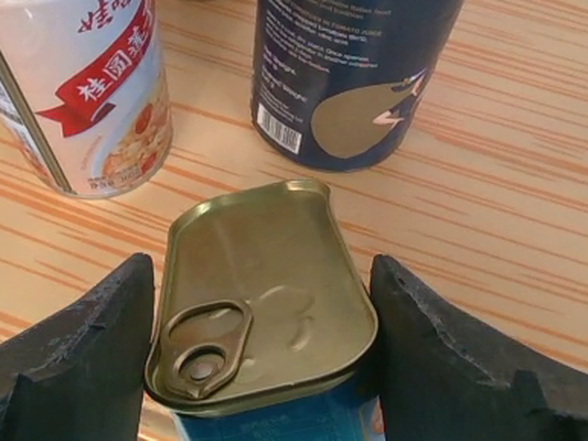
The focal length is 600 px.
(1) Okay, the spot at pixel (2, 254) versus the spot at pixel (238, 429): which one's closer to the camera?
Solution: The spot at pixel (238, 429).
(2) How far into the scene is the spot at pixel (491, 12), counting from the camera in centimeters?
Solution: 31.0 cm.
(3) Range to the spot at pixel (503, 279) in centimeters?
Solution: 24.2 cm.
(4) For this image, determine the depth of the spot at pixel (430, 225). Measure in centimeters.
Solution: 25.1 cm.
